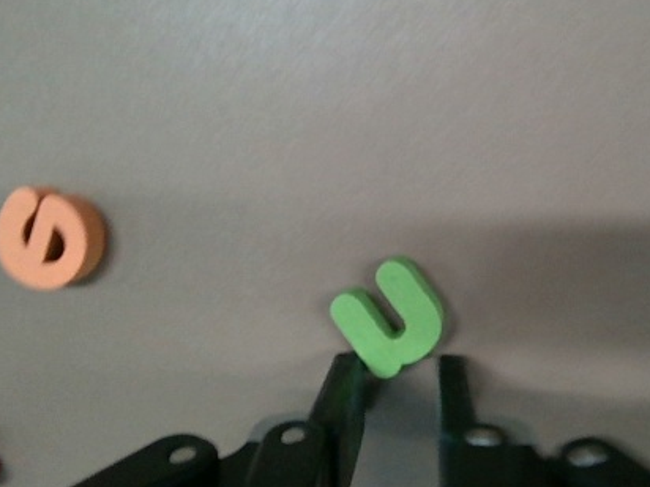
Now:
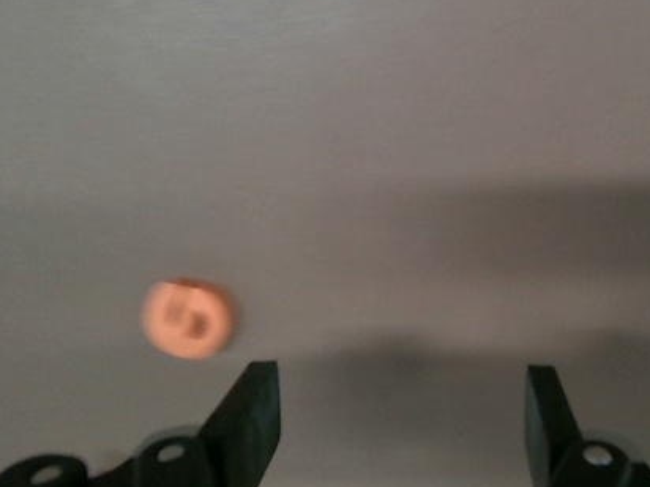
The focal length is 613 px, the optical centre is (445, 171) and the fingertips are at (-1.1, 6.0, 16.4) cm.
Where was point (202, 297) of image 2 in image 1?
[61, 210]
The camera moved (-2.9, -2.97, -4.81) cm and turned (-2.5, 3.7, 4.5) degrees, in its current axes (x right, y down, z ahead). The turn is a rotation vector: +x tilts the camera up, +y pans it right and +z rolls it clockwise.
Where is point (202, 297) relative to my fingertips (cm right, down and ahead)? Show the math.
Same point in image 1: (61, 210)
Lens distortion: small
Without the rotation = (61, 210) rotated by (2.5, -3.7, -4.5) degrees = (8, 217)
Disparity in x = 8 - 202 = -194 px
Pixels from centre = 8 - 445 = -437 px
Depth = (focal length * move right - pixels from centre * move ahead) / disparity = (613 * (-2.9) - (-437) * (-4.81)) / (-194) = (-1777.7 - 2101.97) / (-194) = -3879.67 / (-194) = 20.0 cm
Right of the camera = (x - centre x) * depth / focal length = (202 - 445) * 20.0 / 613 = -7.9 cm
Down from the camera = (y - centre y) * depth / focal length = (297 - 171) * 20.0 / 613 = 4.1 cm
From the fingertips = (right, down, depth) - fingertips = (-7.9, 4.1, 20.0) - (-1.1, 6.0, 16.4) = (-6.8, -1.9, 3.6) cm
Between the fingers? no
